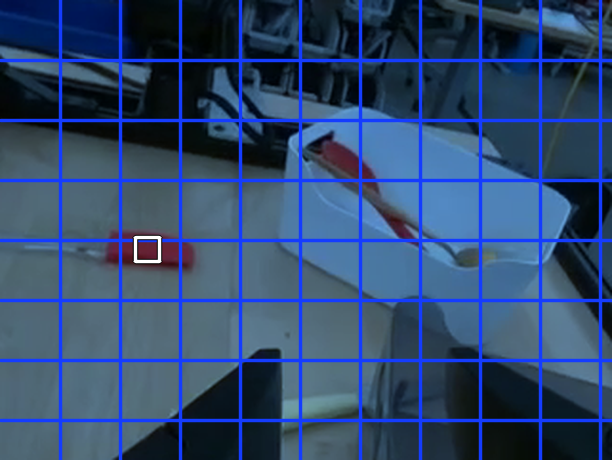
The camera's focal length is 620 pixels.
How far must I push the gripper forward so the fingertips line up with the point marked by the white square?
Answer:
30.3 centimetres in the pointing direction.
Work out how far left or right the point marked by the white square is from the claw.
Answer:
Something like 11.6 centimetres to the left.
